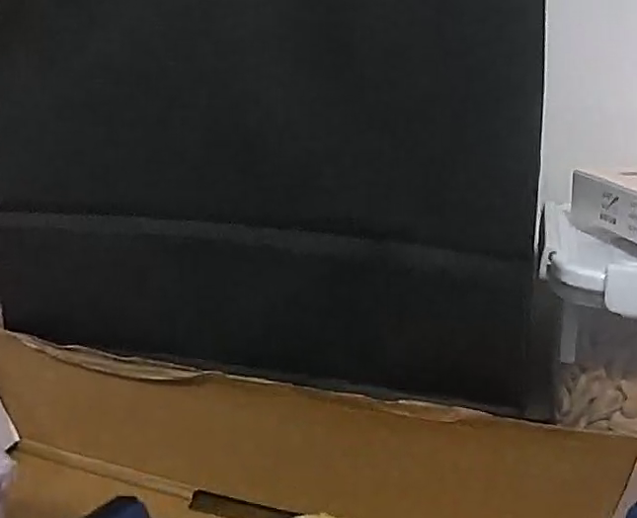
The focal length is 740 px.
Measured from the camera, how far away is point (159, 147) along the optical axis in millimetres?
300

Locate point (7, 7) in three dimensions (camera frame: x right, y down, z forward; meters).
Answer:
(-0.145, -0.118, 0.306)

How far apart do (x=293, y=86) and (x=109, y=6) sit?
92 mm

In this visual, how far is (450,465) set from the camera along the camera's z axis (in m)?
0.266

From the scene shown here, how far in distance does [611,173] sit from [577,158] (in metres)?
0.051

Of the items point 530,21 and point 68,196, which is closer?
point 530,21

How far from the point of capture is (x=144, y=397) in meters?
0.316

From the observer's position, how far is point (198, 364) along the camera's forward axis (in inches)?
12.44

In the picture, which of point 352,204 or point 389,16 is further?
point 352,204

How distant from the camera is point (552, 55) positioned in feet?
1.130

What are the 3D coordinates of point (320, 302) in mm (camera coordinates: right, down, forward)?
(1, 17, 290)

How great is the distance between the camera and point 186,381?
0.995 feet

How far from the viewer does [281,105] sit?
0.276m

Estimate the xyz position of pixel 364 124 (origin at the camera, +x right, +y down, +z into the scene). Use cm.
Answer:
(1.6, -4.9, 26.5)

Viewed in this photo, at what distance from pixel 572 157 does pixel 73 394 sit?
10.70 inches

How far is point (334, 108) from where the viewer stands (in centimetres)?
26.8

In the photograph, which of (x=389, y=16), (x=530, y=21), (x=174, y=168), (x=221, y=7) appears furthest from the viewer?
(x=174, y=168)

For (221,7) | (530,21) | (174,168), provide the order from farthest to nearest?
(174,168) > (221,7) > (530,21)

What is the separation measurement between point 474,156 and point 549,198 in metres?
0.127

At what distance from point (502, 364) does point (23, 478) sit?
0.238 m

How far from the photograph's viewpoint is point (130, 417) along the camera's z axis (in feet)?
1.060

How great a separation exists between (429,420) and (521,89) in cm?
12.3

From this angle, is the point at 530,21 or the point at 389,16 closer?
the point at 530,21
